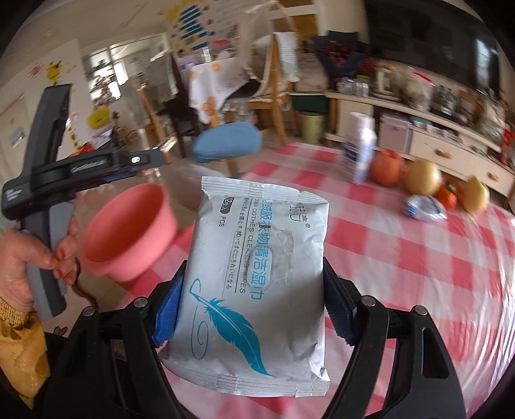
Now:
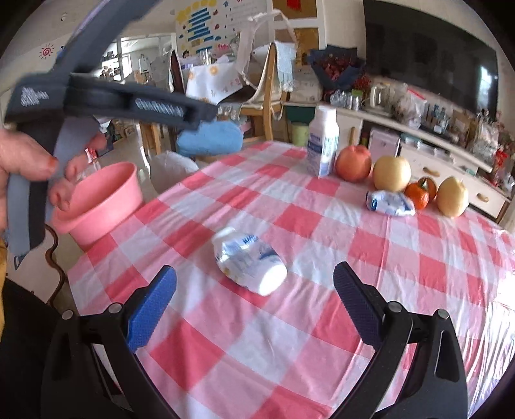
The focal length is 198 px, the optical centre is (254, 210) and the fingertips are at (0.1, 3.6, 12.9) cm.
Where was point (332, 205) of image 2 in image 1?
[375, 215]
